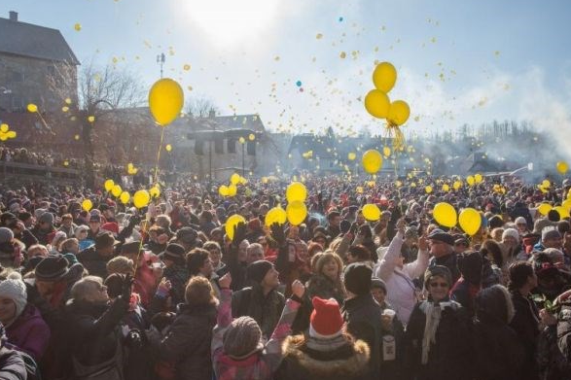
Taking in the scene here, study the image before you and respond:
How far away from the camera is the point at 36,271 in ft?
12.3

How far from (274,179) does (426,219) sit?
3753 centimetres

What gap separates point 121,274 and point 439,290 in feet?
9.45

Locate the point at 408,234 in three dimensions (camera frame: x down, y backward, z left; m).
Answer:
(0.67, -6.96, -1.84)

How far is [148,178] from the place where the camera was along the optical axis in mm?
27876

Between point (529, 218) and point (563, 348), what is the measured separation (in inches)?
407

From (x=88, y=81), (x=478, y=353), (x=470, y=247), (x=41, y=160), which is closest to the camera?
(x=478, y=353)

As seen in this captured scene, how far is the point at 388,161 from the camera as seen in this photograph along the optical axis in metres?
70.5

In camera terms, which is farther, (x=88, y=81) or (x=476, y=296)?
(x=88, y=81)

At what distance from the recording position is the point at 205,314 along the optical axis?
3.63 metres

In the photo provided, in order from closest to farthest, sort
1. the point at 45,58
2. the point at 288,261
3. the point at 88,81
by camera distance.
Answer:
the point at 288,261
the point at 88,81
the point at 45,58

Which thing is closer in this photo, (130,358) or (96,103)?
(130,358)

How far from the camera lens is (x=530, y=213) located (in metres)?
12.7

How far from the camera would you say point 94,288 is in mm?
3469

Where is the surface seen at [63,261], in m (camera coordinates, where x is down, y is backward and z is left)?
(0.59, -3.87, 1.82)

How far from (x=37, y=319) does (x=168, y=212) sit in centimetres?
792

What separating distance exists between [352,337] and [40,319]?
2.12 m

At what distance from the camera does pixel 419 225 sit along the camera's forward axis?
366 inches

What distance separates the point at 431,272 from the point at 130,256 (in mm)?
3417

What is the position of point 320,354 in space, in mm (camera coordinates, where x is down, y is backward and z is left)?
(984, -2789, -210)

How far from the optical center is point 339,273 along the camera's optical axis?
4.24 m

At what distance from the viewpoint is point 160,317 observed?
4.03 metres

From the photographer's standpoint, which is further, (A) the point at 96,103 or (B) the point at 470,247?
(A) the point at 96,103
